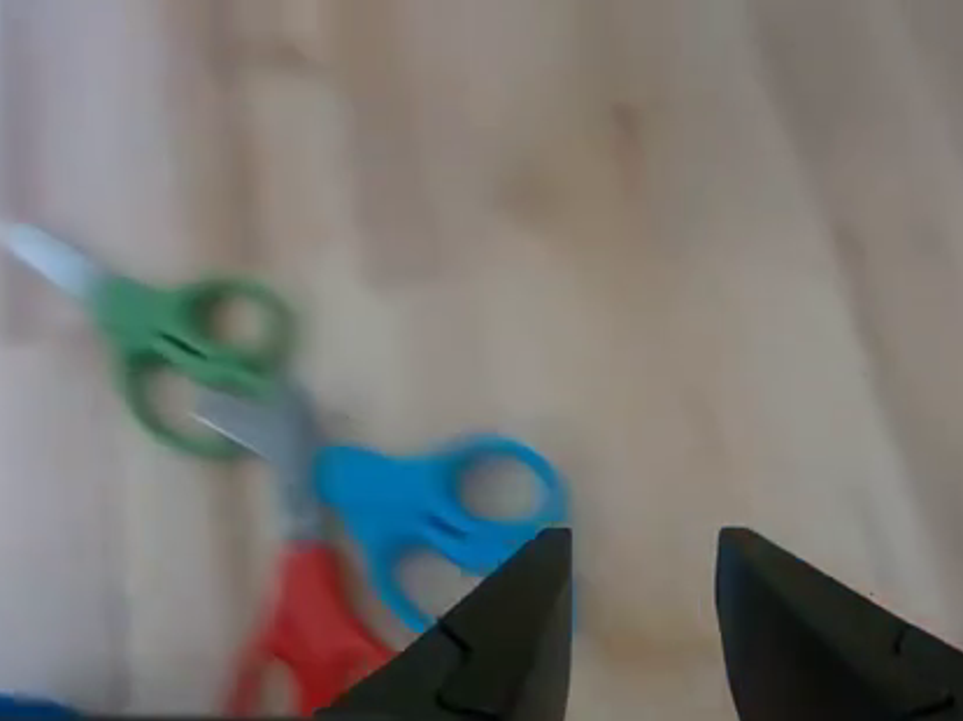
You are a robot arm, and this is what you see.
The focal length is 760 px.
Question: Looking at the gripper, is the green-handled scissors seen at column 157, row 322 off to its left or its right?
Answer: left

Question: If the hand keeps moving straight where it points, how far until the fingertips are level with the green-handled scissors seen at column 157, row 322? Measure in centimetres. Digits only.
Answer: 13

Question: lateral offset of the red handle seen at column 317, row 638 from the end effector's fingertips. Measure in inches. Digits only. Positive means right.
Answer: -3

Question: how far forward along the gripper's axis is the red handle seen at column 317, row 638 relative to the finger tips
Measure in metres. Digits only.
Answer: 0.07

